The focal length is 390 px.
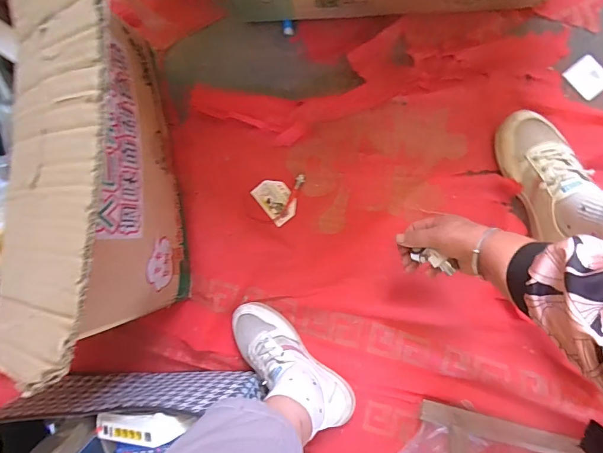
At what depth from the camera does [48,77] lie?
0.961 ft

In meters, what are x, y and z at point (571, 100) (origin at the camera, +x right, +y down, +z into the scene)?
(0.420, -0.195, 0.599)

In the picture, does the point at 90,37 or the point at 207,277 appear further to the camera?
the point at 207,277

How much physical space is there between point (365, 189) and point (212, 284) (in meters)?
0.304

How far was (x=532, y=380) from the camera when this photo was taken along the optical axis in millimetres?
581

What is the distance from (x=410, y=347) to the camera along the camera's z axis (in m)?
0.621

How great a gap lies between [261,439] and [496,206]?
46.0cm

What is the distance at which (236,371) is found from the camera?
652 mm

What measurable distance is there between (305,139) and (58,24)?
40.3cm

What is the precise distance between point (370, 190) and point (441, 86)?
7.83 inches

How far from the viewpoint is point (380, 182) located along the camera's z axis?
63.4 centimetres

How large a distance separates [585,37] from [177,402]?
2.624 feet

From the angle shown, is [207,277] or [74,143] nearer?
[74,143]

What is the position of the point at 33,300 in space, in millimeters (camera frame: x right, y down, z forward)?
(-204, 56, 293)

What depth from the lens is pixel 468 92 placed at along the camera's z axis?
2.008 feet

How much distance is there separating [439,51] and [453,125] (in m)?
0.120

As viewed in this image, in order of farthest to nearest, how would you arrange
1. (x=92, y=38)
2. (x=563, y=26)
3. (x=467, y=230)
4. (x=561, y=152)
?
(x=563, y=26) → (x=561, y=152) → (x=467, y=230) → (x=92, y=38)

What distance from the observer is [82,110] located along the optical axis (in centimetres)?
27.4

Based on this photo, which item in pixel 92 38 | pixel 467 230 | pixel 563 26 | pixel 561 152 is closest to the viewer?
pixel 92 38

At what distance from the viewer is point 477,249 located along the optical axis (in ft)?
1.433

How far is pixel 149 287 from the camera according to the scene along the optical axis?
0.552 metres

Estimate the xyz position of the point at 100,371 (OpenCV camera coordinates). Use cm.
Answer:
(-38.1, 27.5, 73.1)
